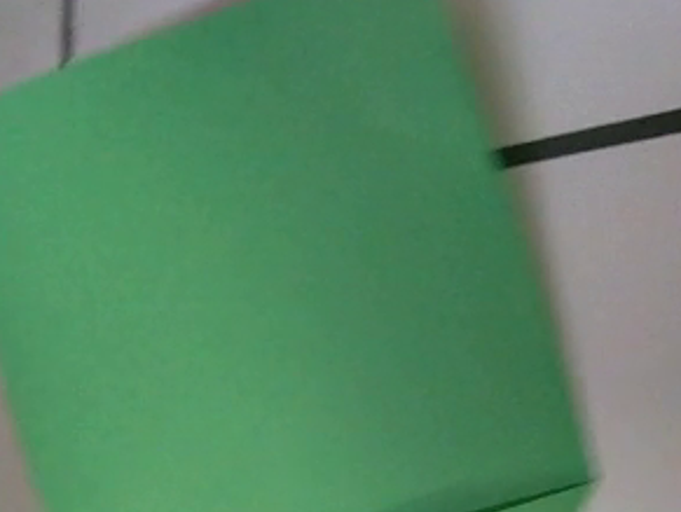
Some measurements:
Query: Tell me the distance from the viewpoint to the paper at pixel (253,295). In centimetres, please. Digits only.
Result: 17.8
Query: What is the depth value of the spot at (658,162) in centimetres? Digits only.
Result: 14.3
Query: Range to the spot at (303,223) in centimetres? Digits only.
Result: 17.6
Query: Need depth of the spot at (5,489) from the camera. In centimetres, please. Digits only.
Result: 24.5
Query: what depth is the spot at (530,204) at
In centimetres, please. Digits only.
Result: 15.6
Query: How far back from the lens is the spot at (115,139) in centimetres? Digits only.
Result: 19.8
